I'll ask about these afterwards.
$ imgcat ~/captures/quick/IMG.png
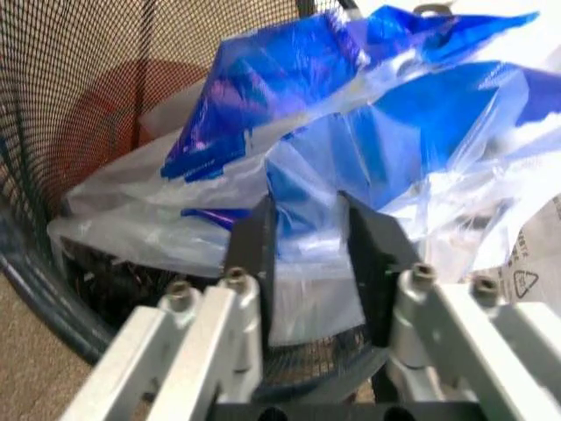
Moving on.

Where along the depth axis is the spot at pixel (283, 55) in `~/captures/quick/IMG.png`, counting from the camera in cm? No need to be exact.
roughly 15 cm
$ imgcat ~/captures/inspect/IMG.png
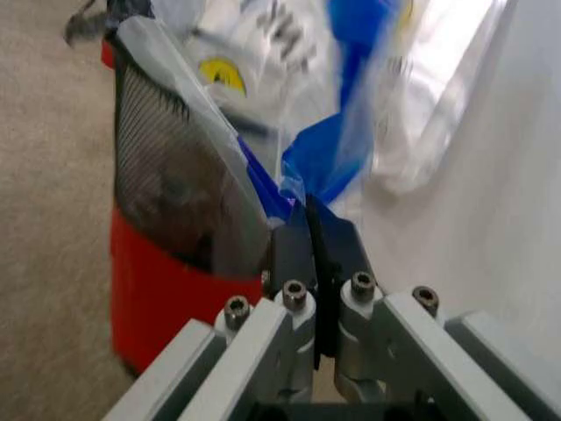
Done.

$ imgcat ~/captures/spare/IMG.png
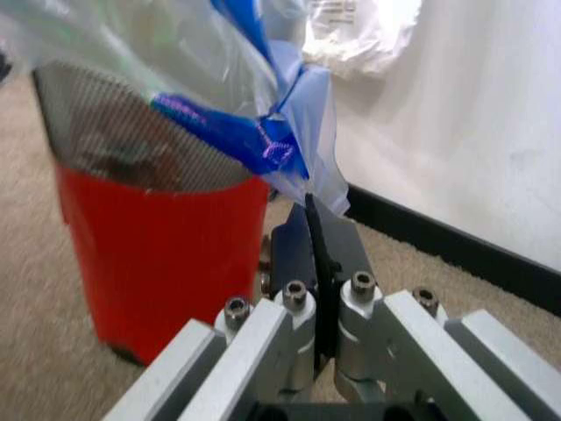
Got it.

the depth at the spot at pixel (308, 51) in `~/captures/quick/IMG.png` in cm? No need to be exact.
roughly 15 cm
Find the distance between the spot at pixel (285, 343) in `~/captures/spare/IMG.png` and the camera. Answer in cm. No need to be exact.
roughly 8 cm
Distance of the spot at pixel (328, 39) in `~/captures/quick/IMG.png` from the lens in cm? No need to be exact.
roughly 15 cm
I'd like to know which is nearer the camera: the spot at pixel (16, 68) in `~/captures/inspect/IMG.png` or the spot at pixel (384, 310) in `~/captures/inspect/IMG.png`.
the spot at pixel (384, 310) in `~/captures/inspect/IMG.png`
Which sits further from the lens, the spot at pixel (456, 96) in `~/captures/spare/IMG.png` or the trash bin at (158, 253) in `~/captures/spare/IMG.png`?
the spot at pixel (456, 96) in `~/captures/spare/IMG.png`
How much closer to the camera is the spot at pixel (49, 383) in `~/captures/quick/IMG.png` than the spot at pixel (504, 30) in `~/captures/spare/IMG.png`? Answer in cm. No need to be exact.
11 cm
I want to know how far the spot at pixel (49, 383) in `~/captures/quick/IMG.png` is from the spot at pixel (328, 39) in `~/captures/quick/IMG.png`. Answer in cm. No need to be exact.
roughly 32 cm
